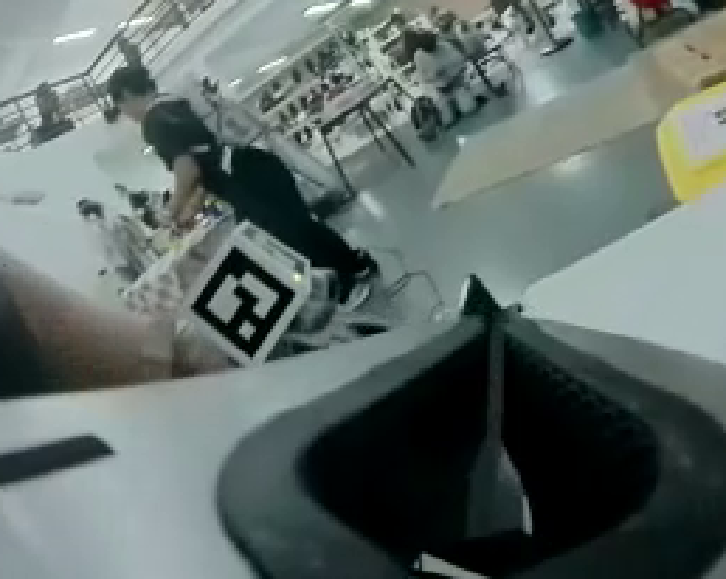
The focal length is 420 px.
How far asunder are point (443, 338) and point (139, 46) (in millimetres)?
7499

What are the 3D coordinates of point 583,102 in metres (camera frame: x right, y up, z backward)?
(1.476, 1.206, -2.409)

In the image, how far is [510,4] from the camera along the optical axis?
143.59 inches

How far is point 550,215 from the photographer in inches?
75.42

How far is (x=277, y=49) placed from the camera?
5236 mm

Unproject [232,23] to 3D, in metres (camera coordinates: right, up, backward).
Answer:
(-1.987, 3.363, -5.112)

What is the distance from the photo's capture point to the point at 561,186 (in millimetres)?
1983

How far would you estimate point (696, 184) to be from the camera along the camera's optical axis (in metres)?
0.56

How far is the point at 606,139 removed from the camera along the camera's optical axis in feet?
6.36

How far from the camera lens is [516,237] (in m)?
2.00

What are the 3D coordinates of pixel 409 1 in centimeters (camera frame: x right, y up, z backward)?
(37.8, 327.9, -416.9)

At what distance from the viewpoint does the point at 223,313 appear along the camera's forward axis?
11.27 inches

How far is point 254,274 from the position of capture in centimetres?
28.0
